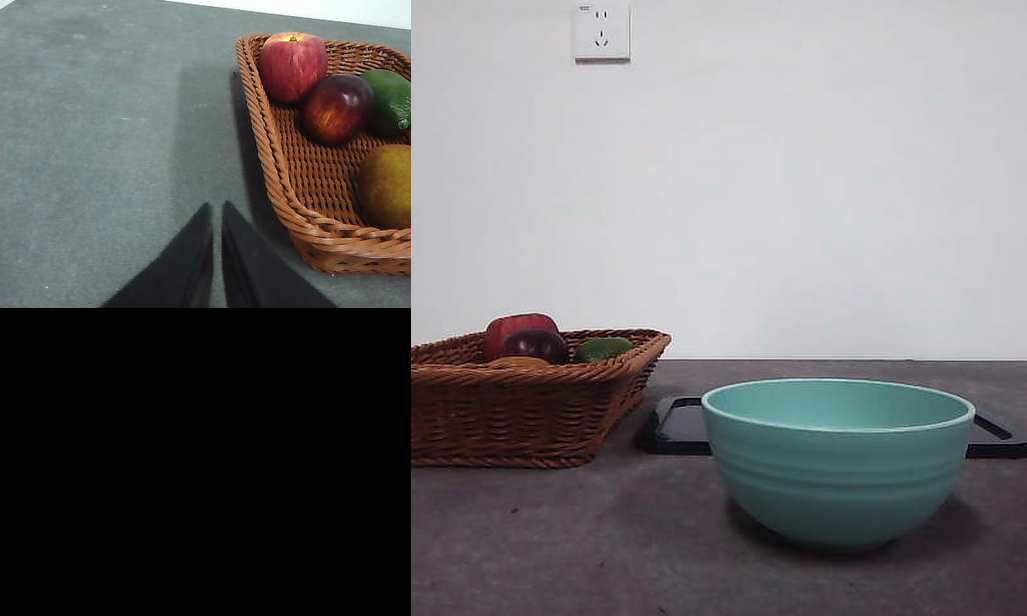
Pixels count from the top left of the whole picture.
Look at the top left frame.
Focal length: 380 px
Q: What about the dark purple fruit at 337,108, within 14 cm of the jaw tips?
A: Nope
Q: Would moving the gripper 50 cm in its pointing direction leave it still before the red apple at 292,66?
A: Nope
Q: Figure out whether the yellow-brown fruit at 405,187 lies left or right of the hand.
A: Right
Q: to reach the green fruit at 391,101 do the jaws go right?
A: Yep
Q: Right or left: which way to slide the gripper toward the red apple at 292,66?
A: Right
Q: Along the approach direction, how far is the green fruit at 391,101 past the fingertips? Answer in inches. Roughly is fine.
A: Roughly 9 in
